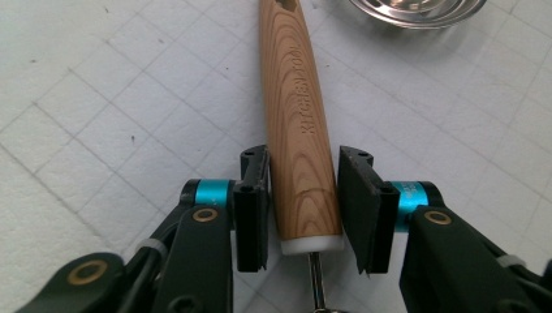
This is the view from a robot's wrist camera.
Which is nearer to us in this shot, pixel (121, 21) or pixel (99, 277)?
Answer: pixel (99, 277)
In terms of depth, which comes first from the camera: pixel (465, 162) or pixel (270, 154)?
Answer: pixel (270, 154)
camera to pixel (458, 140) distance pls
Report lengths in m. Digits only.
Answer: 0.122
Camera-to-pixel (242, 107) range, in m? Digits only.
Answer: 0.121
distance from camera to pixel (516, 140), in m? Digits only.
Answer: 0.123
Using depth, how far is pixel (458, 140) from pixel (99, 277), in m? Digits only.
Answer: 0.135
